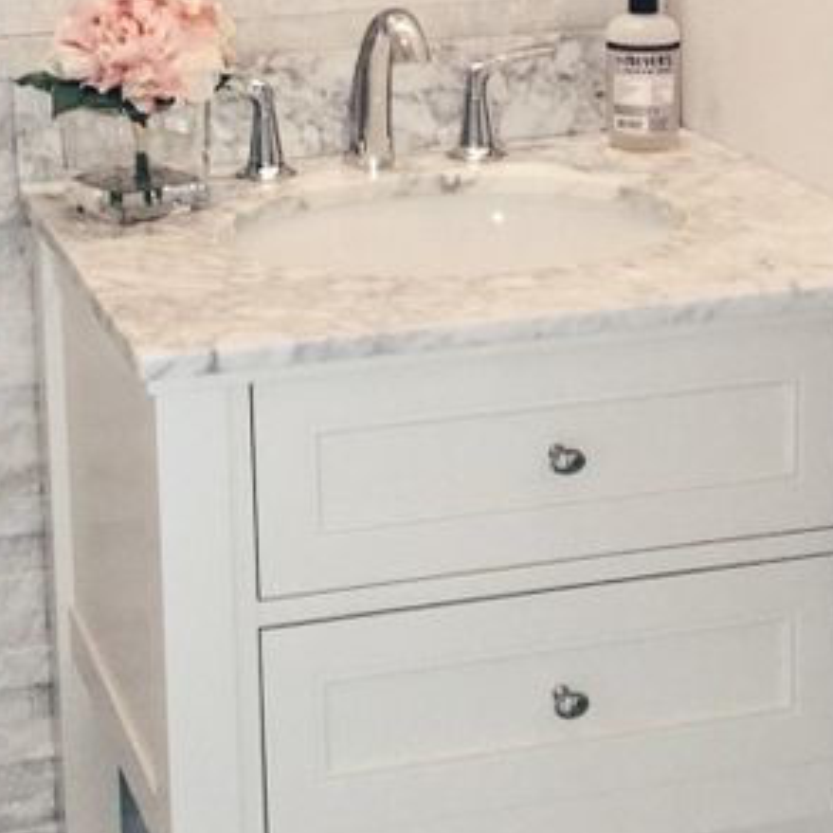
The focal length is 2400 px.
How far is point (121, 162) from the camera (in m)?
2.178
